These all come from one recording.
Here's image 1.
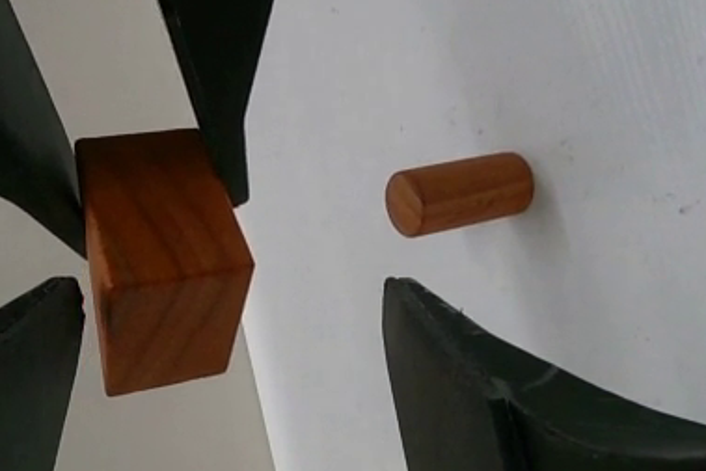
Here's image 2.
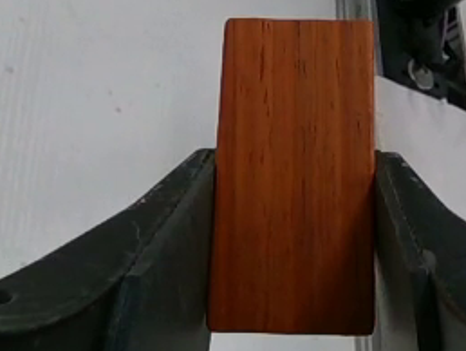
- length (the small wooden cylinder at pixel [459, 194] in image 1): 7 centimetres.
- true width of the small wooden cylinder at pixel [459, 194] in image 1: 3 centimetres.
